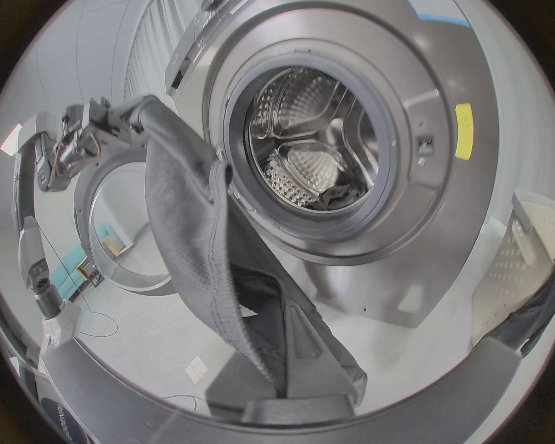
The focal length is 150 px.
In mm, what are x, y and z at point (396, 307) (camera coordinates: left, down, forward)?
(-278, 203, 268)

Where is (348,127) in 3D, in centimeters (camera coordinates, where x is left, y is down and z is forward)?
(-20.1, -27.0, 36.6)

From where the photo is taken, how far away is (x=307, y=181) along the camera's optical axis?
23.08 inches

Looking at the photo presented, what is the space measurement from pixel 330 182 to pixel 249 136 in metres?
0.349

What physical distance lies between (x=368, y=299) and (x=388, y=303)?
5.1 centimetres

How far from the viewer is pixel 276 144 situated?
0.563 metres

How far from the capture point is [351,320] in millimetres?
387

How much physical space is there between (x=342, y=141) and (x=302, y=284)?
465mm

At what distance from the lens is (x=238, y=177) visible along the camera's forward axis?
34.0cm

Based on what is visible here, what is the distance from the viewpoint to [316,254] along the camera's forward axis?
33.0cm

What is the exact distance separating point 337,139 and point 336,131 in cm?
2.7

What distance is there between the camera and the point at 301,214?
1.227ft

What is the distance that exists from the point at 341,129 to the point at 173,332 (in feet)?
3.435

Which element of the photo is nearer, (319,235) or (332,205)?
(319,235)

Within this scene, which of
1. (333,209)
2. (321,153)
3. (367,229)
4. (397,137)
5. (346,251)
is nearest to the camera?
(397,137)

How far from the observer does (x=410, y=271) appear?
202 mm

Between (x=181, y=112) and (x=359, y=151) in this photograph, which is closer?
(x=181, y=112)

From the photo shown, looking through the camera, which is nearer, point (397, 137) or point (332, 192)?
point (397, 137)

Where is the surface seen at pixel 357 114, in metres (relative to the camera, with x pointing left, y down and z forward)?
(-0.219, -0.299, 0.332)

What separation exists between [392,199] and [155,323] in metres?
1.071

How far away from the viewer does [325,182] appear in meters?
0.557

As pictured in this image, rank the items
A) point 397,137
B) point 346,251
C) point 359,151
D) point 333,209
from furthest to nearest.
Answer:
1. point 359,151
2. point 333,209
3. point 346,251
4. point 397,137

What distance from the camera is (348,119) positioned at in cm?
35.3
